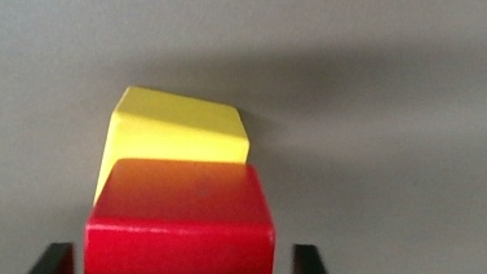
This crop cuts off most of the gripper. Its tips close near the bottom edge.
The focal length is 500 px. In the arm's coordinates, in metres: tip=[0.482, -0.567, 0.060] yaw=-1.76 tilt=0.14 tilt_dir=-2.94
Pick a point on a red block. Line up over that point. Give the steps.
Red block: pixel (180, 260)
Where the gripper would land: (183, 266)
Gap right in the picture ≈ 0.000 m
Gap up in the picture ≈ 0.022 m
Picture right, in the arm's axes = (cos(yaw), sin(yaw)) = (cos(-1.76), sin(-1.76)) = (-0.188, -0.982)
Picture up, in the arm's axes = (-sin(yaw), cos(yaw)) = (0.982, -0.188)
Move = gap right × picture right + gap up × picture up = 0.000 × (-0.188, -0.982) + 0.022 × (0.982, -0.188) = (0.022, -0.004) m
Goal = tip + move = (0.482, -0.567) + (0.022, -0.004) = (0.504, -0.571) m
Length of the move = √(0.022² + (-0.004)²) = 0.022 m
Lined up before the move (within 0.02 m)? 0.022 ≥ 0.02, so no
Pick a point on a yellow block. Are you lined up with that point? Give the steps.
Yellow block: pixel (176, 132)
Where the gripper would land: (183, 266)
Gap right in the picture ≈ -0.001 m
Gap up in the picture ≈ 0.042 m
Picture right, in the arm's axes = (cos(yaw), sin(yaw)) = (cos(-1.76), sin(-1.76)) = (-0.188, -0.982)
Picture up, in the arm's axes = (-sin(yaw), cos(yaw)) = (0.982, -0.188)
Move = gap right × picture right + gap up × picture up = -0.001 × (-0.188, -0.982) + 0.042 × (0.982, -0.188) = (0.041, -0.007) m
Goal = tip + move = (0.482, -0.567) + (0.041, -0.007) = (0.523, -0.574) m
Length of the move = √(0.041² + (-0.007)²) = 0.042 m
Lined up (within 0.02 m)? 0.042 ≥ 0.02, so no
